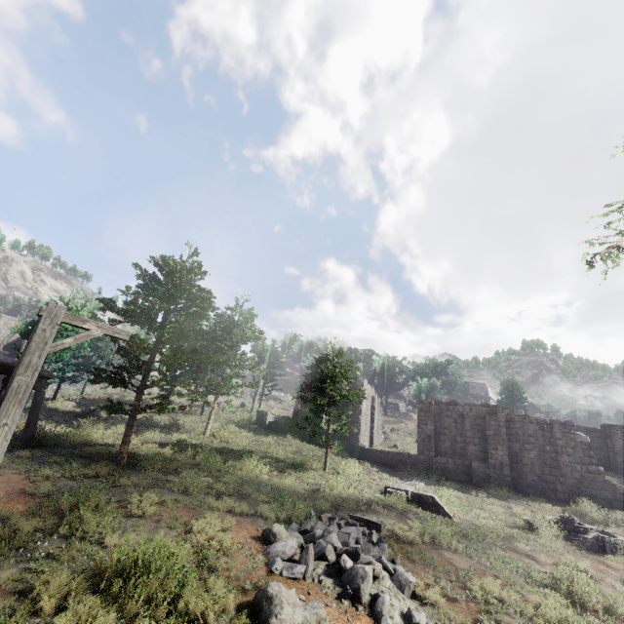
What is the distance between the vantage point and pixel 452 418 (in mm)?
25359

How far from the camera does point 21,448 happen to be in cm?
1404

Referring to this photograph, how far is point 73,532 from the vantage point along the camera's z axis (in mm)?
7207

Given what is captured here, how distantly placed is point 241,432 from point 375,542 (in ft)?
63.3

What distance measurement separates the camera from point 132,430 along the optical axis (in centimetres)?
1417

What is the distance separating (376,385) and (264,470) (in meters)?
55.7

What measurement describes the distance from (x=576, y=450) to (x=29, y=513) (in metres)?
29.0

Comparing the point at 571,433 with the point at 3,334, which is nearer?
the point at 571,433

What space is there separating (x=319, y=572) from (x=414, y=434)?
3861cm

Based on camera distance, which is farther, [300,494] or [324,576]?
[300,494]

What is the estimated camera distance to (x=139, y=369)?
13.7 meters

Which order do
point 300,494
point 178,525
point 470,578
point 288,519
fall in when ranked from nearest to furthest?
1. point 178,525
2. point 470,578
3. point 288,519
4. point 300,494

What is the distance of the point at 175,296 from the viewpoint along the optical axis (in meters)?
15.6

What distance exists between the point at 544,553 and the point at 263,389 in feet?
114

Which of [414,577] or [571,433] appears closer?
[414,577]

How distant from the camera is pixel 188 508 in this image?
9.65 metres

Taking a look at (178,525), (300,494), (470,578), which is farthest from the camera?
(300,494)

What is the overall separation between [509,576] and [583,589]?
90.1 inches

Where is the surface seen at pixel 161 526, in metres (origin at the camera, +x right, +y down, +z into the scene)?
(-3.96, 5.63, 8.21)

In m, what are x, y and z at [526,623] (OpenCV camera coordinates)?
(5.36, 7.77, 7.79)

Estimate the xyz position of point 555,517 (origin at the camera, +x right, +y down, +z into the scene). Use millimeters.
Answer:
(12987, 10957, 16656)

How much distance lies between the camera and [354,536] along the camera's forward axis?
976 cm

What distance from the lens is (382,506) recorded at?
14.0 m
